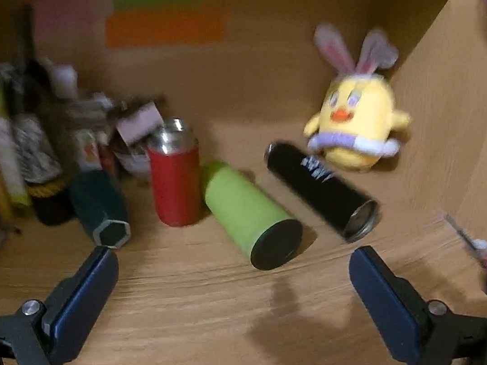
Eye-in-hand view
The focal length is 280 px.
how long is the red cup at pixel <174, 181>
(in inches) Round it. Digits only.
5
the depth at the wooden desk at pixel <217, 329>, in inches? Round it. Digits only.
9
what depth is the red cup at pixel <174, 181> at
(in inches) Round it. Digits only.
12
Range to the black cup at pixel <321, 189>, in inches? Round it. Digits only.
14
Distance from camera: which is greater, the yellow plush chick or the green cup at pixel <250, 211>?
yellow plush chick
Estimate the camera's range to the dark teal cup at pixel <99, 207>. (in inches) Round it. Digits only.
11
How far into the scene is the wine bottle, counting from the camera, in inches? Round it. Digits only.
11
